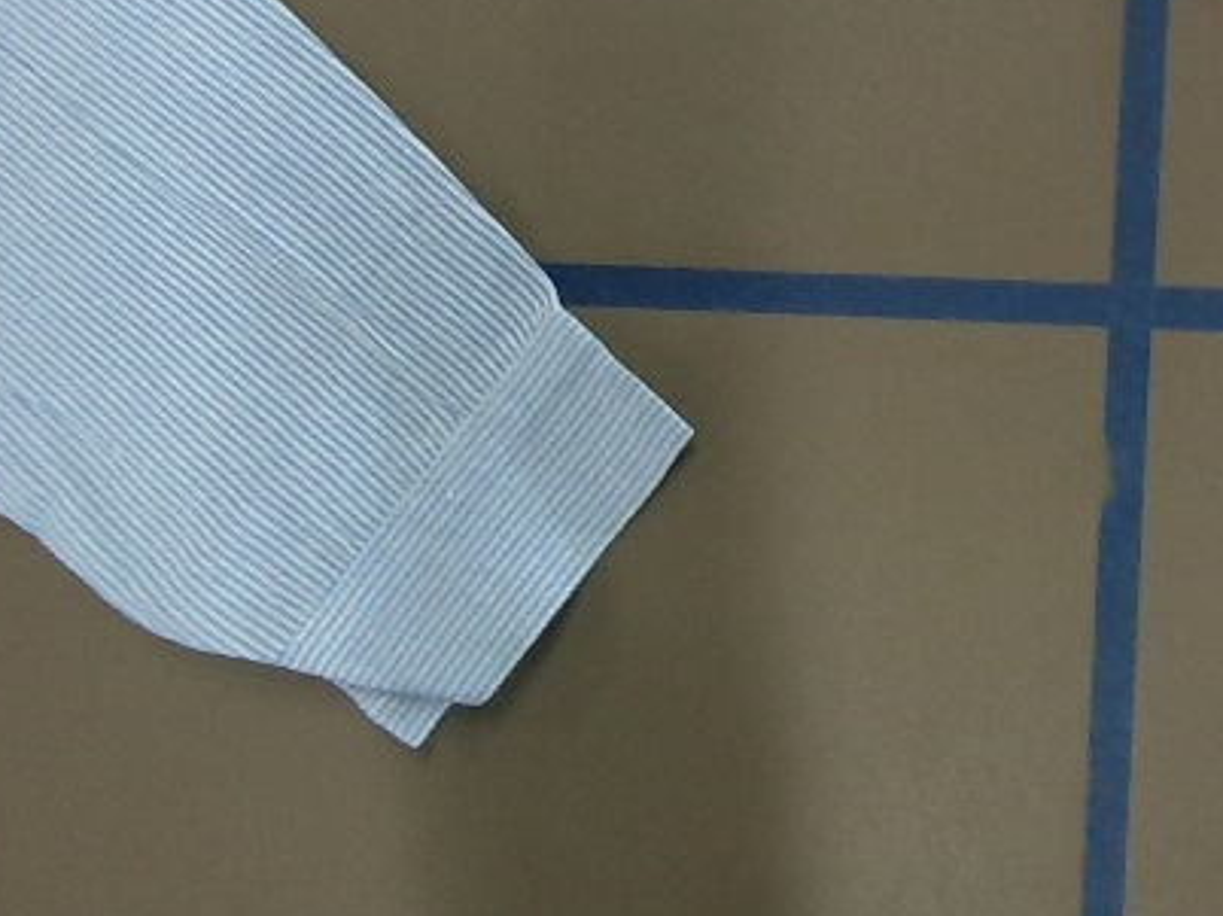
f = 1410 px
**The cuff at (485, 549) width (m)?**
Approx. 0.043 m

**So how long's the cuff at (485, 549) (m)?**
Approx. 0.094 m

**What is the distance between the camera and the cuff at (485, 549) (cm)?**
Approx. 33.1 cm

